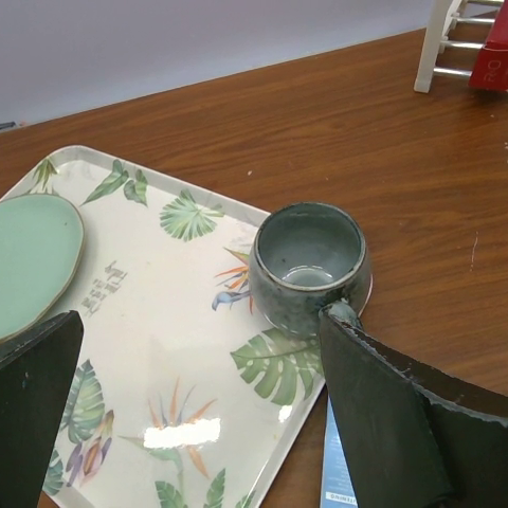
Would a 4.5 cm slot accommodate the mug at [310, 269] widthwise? no
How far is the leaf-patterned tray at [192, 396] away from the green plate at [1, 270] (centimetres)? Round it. 27 cm
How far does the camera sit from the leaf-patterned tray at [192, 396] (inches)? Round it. 14 in
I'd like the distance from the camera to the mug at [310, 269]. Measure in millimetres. 374 mm
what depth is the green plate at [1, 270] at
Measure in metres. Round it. 0.46 m
